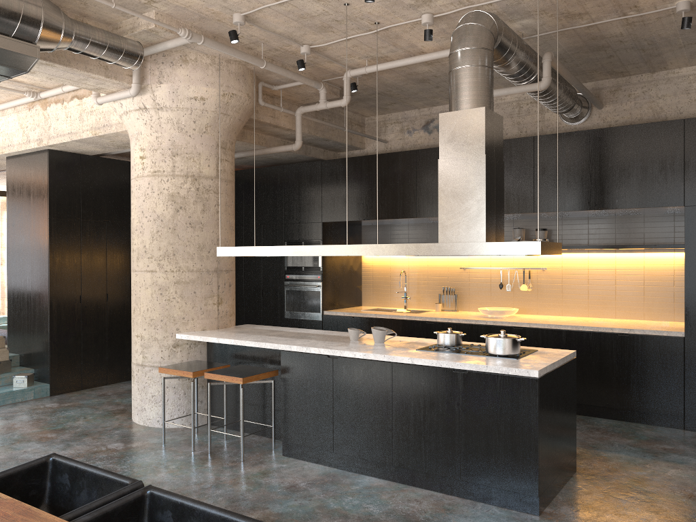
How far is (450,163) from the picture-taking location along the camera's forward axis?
4540 millimetres

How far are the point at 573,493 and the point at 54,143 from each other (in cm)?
646

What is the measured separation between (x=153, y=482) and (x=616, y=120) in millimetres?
6264

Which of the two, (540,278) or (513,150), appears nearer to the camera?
(513,150)

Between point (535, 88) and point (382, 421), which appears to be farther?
point (535, 88)

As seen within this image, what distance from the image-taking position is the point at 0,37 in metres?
4.11

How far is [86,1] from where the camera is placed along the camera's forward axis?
4.94m

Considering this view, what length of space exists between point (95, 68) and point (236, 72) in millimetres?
1346

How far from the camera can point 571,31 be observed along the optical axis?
5.64 m

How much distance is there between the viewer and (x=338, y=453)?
15.7ft

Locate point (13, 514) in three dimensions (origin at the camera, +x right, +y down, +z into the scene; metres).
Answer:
(-1.21, 0.92, 2.19)

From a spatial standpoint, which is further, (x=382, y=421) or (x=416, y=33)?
(x=416, y=33)

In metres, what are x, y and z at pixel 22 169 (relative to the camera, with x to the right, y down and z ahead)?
(-4.15, -1.16, 7.67)

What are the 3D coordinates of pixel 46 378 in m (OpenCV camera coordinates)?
(-3.69, 1.44, 7.39)

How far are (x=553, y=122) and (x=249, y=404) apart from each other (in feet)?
16.4

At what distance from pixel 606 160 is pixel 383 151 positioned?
11.5ft

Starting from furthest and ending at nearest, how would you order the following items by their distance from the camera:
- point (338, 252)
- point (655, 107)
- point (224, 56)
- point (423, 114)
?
point (423, 114) > point (655, 107) > point (224, 56) > point (338, 252)

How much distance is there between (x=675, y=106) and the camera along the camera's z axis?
6781 millimetres

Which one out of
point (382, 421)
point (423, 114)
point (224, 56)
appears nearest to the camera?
point (382, 421)

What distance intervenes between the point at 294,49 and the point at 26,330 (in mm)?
4886

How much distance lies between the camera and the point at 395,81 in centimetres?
725

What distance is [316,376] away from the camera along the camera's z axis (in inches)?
193

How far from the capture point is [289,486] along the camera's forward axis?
4.44 metres
